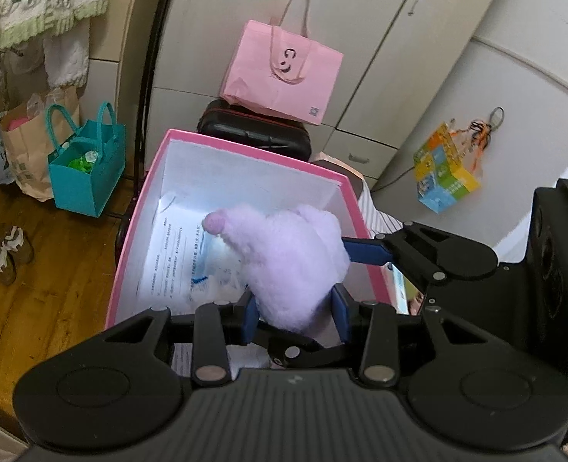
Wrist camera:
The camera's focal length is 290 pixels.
The camera is separated from the fluffy purple plush toy at (290, 255) by 13 centimetres.
The spot at pixel (467, 31) appears at a camera distance of 74 centimetres.
The depth gap between the open pink box at (251, 155) and the farther pink paper bag at (282, 70) is 46 centimetres.
The distance between the lens and the black case at (251, 133) is 80 centimetres.
The z-distance from the camera to the spot at pixel (99, 142) is 72 centimetres.
The spot at pixel (447, 3) appears at a camera distance of 66 centimetres.
In this image, the depth of the spot at pixel (338, 120) is roughly 104 centimetres.
